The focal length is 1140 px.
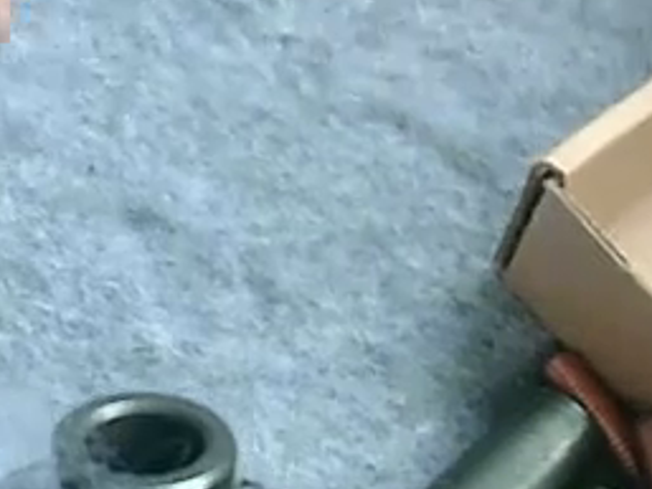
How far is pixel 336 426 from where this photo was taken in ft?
0.736

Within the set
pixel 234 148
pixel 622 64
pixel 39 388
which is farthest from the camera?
pixel 622 64

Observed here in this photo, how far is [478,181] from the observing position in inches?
10.08

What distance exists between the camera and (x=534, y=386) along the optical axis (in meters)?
0.232

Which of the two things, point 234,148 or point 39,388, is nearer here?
point 39,388

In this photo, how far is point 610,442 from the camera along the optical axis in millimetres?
222

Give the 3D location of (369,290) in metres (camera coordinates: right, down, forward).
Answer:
(0.009, 0.010, 0.240)

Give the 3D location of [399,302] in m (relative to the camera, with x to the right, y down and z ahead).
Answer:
(0.015, 0.012, 0.239)

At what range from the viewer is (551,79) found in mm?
272

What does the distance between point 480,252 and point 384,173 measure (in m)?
0.027

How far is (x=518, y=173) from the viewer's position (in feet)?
0.846

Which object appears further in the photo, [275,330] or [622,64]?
[622,64]

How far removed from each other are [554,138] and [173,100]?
8.6cm

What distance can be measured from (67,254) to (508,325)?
0.093m

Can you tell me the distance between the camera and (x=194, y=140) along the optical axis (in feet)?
0.830

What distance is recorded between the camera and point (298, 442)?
22.2cm

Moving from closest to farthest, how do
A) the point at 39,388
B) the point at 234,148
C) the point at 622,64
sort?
the point at 39,388
the point at 234,148
the point at 622,64

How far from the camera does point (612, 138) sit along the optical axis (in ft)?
0.704

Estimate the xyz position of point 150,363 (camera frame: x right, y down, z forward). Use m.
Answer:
(-0.035, 0.024, 0.226)

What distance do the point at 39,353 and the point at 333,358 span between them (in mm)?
59

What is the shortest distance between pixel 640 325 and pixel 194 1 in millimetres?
128

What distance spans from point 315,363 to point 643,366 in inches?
2.41
